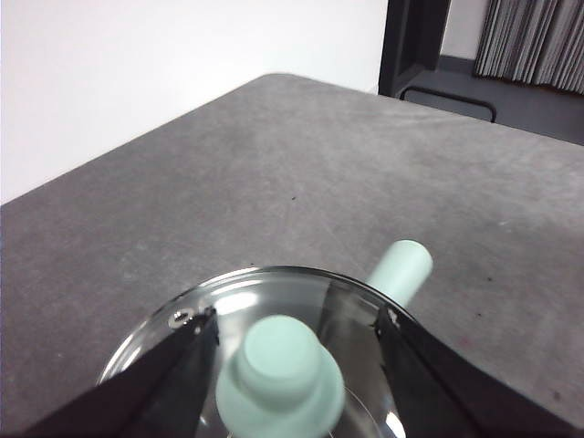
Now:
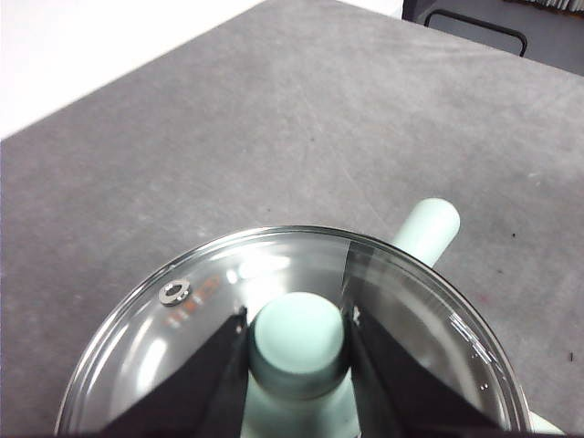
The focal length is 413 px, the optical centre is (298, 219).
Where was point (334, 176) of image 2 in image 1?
[315, 230]
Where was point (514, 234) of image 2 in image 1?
[489, 279]
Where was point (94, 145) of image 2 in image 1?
[84, 210]
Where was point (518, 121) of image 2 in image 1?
[486, 176]
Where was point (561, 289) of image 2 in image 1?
[540, 329]
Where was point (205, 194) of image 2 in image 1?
[190, 252]
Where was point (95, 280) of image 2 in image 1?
[77, 338]
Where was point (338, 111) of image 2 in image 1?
[317, 173]
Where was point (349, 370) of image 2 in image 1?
moved
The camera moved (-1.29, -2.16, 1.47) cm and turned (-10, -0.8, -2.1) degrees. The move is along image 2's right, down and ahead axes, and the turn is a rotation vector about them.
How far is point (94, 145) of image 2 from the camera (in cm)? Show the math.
Same point in image 1: (84, 210)
Lens distortion: small
Corrected for the turn = (84, 210) rotated by (10, 0.8, 2.1) degrees = (89, 129)
Parallax in y = 129 - 145 = -16 px
Pixels from centre = 129 - 219 = -90 px
Depth = (focal length * move down - pixels from centre * move ahead) / parallax = (413 * (-2.16) - (-90) * 1.47) / (-16) = (-892.08 - (-132.3)) / (-16) = -759.78 / (-16) = 47.5 cm
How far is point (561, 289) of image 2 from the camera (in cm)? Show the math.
Same point in image 1: (540, 329)
Lens distortion: small
Corrected for the turn = (540, 329) rotated by (10, 0.8, 2.1) degrees = (537, 264)
Parallax in y = 264 - 289 = -25 px
Pixels from centre = 264 - 219 = 45 px
Depth = (focal length * move down - pixels from centre * move ahead) / parallax = (413 * (-2.16) - 45 * 1.47) / (-25) = (-892.08 - 66.15) / (-25) = -958.23 / (-25) = 38.3 cm
